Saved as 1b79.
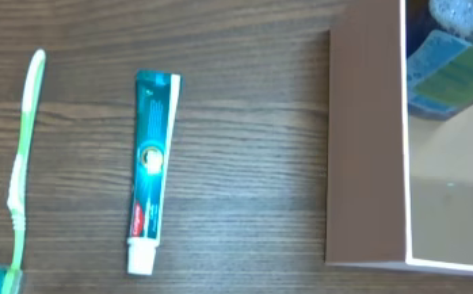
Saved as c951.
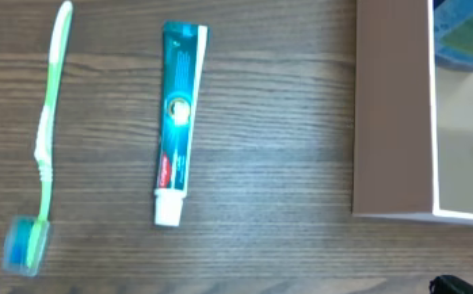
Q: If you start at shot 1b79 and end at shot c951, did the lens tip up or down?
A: down
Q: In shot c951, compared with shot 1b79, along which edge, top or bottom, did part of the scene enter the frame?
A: bottom
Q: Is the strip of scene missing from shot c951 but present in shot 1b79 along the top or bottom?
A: top
